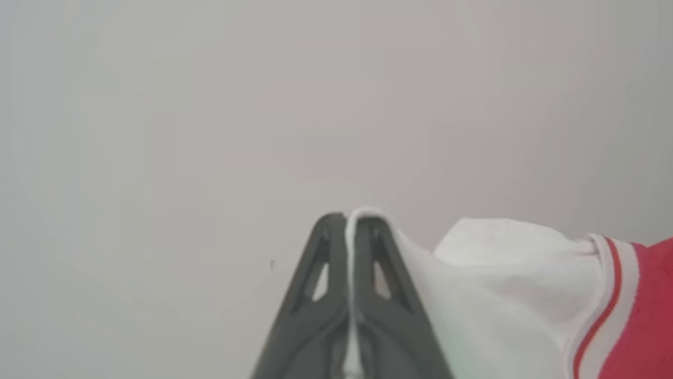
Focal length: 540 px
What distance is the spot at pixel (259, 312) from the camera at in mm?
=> Around 507 mm
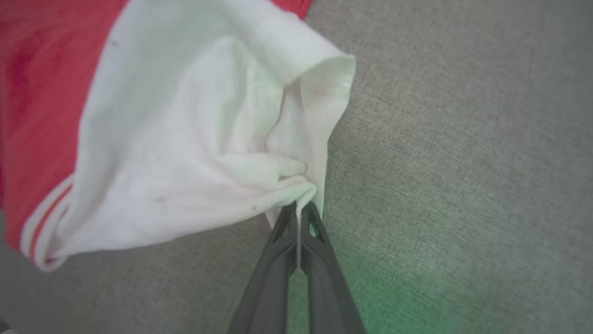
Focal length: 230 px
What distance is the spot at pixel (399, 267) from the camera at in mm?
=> Around 98 mm
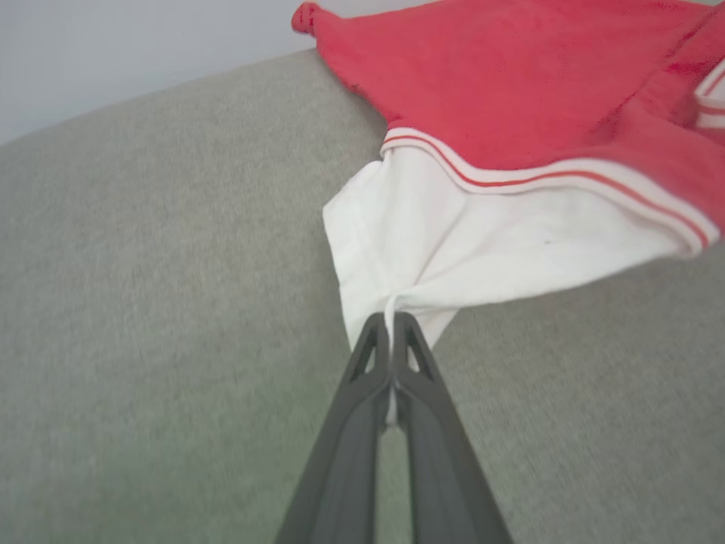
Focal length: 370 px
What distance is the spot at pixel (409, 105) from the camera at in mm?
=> Around 237 mm
